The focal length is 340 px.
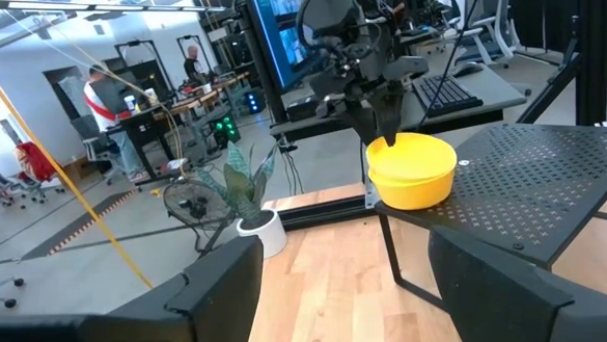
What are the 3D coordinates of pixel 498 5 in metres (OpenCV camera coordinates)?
(2.011, -1.701, 3.429)

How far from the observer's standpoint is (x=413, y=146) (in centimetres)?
47.7

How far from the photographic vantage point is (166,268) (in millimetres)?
2494

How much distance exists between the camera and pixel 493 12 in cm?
348.7

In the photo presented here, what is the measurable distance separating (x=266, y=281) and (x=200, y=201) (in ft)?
6.62

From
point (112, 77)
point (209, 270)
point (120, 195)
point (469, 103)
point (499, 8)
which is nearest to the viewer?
point (209, 270)

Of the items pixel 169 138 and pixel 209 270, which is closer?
pixel 209 270

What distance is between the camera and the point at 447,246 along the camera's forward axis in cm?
9.1

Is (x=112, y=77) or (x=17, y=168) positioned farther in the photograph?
(x=17, y=168)

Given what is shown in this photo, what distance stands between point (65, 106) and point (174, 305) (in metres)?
6.03

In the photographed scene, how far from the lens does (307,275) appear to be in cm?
62.5

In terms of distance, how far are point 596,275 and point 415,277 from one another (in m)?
0.24

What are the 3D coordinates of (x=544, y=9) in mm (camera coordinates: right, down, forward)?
(2588, -1730, 3558)

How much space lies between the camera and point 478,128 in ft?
3.33

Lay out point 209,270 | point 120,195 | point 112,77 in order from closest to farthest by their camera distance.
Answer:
point 209,270 → point 112,77 → point 120,195

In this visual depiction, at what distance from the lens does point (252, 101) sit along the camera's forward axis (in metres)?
5.47

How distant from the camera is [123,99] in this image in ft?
12.98

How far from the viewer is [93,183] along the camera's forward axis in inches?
209.97

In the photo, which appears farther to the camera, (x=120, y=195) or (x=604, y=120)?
(x=120, y=195)

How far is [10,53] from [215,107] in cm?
266.2

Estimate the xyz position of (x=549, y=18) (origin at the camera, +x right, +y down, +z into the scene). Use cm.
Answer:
(264.7, -164.2, 355.9)

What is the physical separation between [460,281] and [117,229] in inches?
157.04

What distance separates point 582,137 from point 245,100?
5239 millimetres
